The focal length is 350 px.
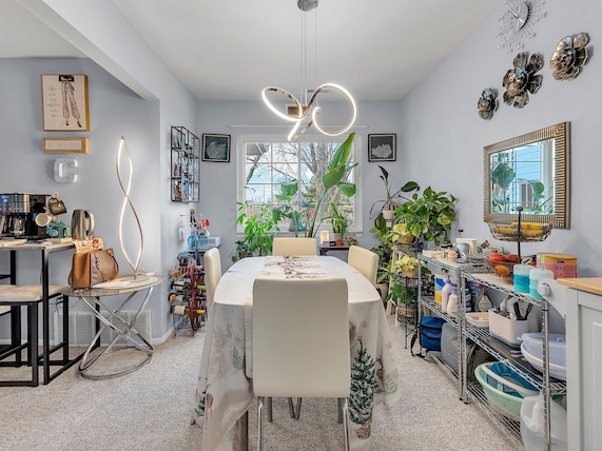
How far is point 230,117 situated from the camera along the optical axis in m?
4.52

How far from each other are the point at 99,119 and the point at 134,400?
7.52 feet

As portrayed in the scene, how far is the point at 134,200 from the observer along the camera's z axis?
3059mm

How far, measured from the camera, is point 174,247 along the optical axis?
3512mm

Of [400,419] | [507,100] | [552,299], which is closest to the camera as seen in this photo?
[552,299]

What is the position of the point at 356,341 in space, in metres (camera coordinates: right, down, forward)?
(0.25, 0.52, 1.57)

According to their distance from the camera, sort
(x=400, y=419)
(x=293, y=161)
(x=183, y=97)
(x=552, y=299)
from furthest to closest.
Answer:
(x=293, y=161), (x=183, y=97), (x=400, y=419), (x=552, y=299)

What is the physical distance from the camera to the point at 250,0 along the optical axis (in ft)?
7.73

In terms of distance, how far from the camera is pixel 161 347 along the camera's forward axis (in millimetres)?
3042

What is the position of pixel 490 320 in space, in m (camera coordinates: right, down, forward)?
(1.10, 0.55, 2.04)

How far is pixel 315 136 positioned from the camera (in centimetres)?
457

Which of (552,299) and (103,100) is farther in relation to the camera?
(103,100)

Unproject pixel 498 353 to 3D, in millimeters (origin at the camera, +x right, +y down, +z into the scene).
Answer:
(1061, 691, 1901)

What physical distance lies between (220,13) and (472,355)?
2.94 metres

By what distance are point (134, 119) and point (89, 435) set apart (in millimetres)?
2391

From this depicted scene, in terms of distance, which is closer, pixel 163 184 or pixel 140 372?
pixel 140 372

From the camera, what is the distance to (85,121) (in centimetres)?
296

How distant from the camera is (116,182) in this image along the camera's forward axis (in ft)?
9.93

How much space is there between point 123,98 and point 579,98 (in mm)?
3226

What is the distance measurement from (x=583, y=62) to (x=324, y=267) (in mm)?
1848

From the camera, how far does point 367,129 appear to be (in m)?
4.59

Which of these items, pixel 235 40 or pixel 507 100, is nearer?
pixel 507 100

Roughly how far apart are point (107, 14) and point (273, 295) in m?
2.19
